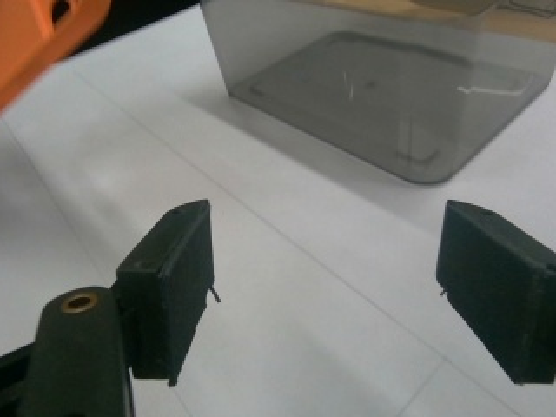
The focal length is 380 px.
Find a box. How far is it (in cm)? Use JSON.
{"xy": [400, 77], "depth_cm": 18.9}
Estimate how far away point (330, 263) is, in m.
0.201
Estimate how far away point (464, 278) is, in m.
0.094
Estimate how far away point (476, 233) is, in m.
0.088
